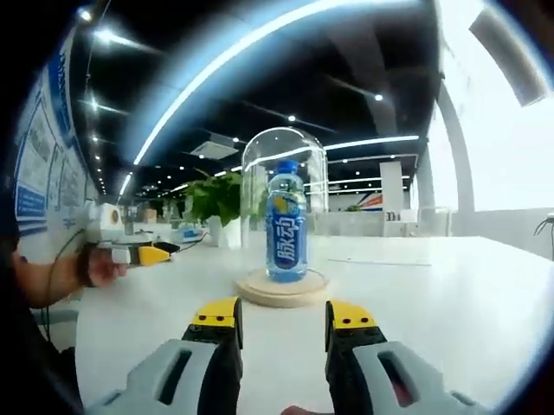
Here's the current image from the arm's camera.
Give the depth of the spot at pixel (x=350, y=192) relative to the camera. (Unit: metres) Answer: 4.97 m
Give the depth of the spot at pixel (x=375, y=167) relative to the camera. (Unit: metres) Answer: 4.84 m
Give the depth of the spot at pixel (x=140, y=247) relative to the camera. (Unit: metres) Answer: 0.20 m
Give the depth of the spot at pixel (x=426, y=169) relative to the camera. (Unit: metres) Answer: 3.75 m
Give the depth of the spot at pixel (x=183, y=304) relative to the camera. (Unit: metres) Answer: 0.21 m
